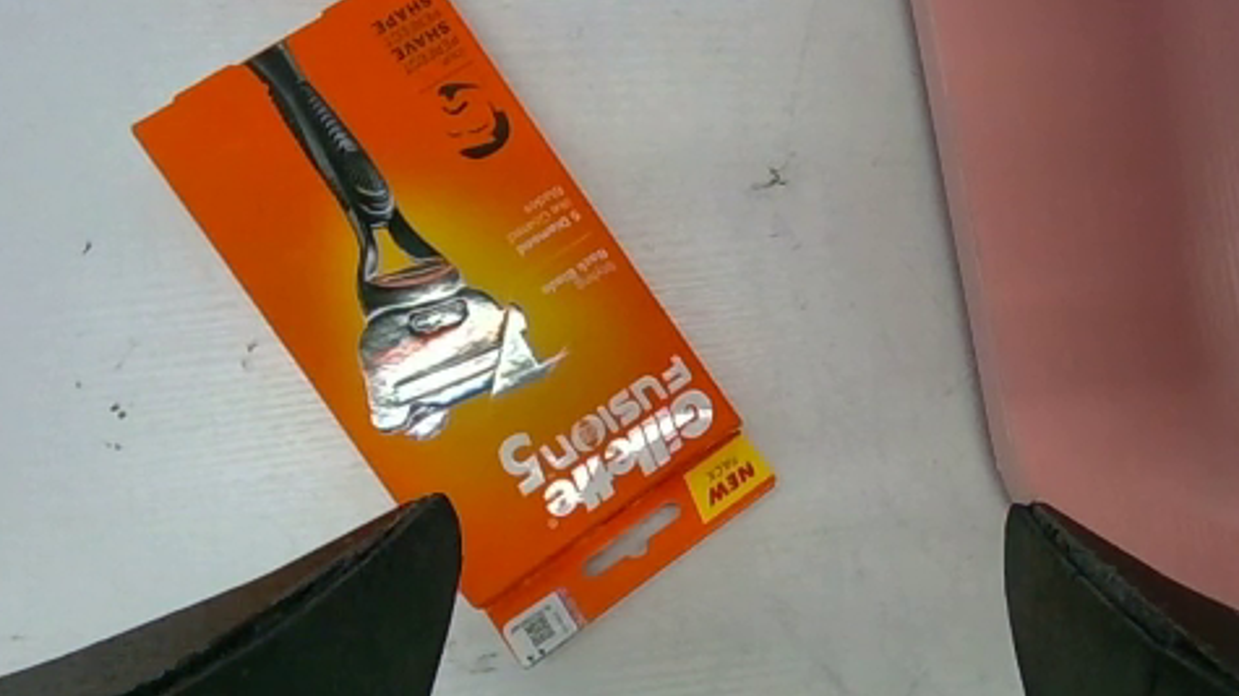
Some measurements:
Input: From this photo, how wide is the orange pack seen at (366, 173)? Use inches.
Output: 3.8 inches.
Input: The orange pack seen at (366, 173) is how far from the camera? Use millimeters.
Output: 308 millimeters.
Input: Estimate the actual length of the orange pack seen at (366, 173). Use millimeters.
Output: 194 millimeters.
